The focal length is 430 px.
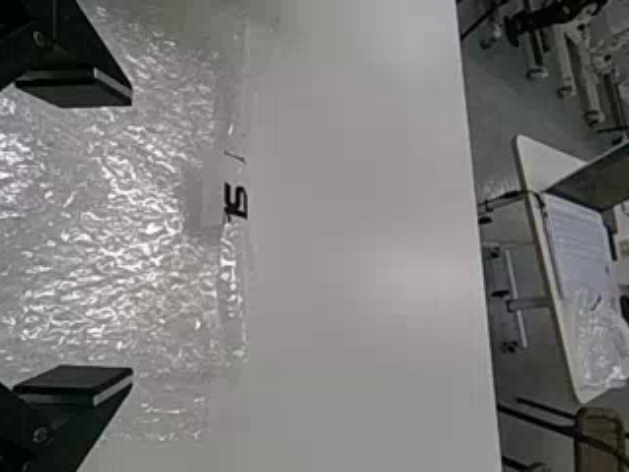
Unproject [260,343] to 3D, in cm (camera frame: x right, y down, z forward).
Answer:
(-4.0, 7.9, 31.8)

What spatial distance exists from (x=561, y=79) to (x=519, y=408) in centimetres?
274.4

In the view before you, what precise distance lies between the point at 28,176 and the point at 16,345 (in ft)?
0.301

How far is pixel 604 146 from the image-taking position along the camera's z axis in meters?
3.919

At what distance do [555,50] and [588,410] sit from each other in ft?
10.261

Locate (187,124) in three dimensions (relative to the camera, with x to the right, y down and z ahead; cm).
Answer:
(-9.2, -8.1, 31.2)

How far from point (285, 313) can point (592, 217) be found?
109.1 cm

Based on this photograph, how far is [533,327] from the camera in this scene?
87.85 inches

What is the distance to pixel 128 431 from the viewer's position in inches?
9.76

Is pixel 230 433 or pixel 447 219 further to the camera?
pixel 447 219

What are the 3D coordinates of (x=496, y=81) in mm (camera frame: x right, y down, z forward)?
(1177, -1000, 2710)

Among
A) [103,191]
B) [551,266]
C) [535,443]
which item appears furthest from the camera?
[535,443]

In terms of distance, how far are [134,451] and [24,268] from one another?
0.121 meters

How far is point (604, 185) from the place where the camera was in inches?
38.28

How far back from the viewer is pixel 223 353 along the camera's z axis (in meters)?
0.288

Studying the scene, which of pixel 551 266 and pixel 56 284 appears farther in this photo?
pixel 551 266

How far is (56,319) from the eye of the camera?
23.7cm

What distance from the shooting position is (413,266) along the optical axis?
0.444 meters

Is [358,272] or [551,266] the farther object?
[551,266]

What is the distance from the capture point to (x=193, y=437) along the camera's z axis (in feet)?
0.888

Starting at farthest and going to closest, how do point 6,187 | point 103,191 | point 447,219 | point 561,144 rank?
point 561,144
point 447,219
point 103,191
point 6,187

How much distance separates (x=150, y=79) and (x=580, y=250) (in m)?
1.053

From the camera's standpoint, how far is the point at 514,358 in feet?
6.749
